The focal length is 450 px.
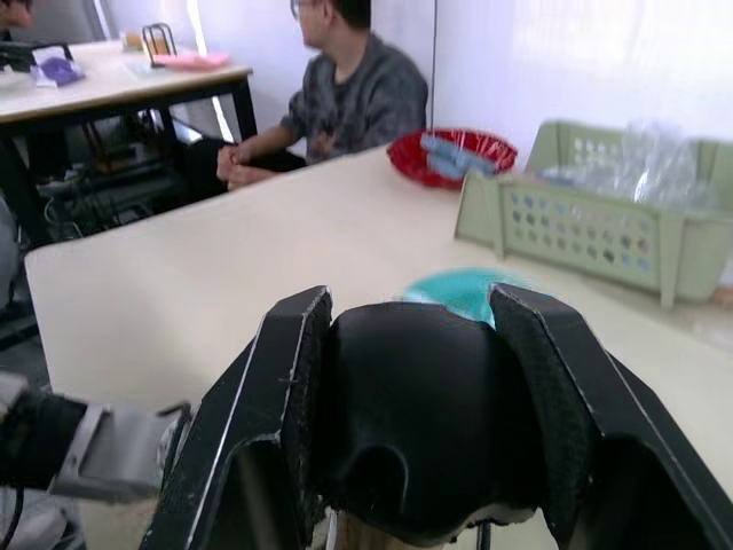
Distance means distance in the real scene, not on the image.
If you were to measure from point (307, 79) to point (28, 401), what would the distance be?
1.249 meters

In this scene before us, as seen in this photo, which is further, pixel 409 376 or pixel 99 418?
pixel 99 418

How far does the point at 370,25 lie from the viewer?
3.899ft

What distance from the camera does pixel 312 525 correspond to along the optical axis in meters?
0.064

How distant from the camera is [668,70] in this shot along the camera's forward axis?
638 millimetres

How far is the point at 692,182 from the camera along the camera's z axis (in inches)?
18.92

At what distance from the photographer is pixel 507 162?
2.429ft

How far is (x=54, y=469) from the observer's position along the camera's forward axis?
0.284 meters

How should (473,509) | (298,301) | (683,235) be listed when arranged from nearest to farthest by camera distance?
(473,509)
(298,301)
(683,235)

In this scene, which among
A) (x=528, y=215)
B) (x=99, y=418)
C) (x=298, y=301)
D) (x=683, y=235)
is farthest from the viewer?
(x=528, y=215)

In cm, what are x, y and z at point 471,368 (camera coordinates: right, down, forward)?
(1.8, 1.6, 7.4)

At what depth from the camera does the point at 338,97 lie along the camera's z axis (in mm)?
1246

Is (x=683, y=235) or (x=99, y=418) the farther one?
(x=683, y=235)

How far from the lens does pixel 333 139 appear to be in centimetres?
128.7

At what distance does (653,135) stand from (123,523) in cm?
69.9

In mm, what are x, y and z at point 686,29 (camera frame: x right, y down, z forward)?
(440, -332, 608)

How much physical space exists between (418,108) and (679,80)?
0.590 metres

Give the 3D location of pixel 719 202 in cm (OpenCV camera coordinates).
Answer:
(39.4, -7.7, 49.2)

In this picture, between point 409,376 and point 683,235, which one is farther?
point 683,235

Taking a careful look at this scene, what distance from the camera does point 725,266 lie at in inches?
17.51

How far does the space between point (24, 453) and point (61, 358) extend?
25.3 cm

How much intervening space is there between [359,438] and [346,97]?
1.254m

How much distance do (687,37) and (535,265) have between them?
389 mm
